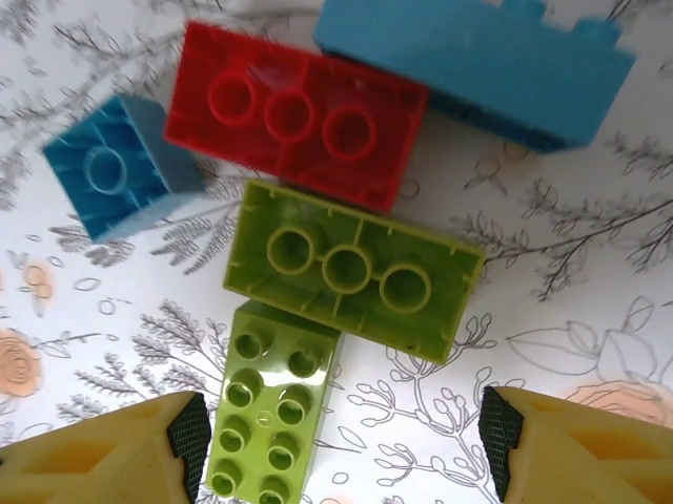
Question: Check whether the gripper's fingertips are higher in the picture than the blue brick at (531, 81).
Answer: Nope

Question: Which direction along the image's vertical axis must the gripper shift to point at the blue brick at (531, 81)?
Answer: up

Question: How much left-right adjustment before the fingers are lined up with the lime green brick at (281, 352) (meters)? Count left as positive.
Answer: +0.018

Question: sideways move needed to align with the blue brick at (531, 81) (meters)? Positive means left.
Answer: -0.038

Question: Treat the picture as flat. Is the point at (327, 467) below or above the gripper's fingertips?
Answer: Below

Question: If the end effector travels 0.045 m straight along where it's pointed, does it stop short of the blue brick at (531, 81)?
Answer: Nope

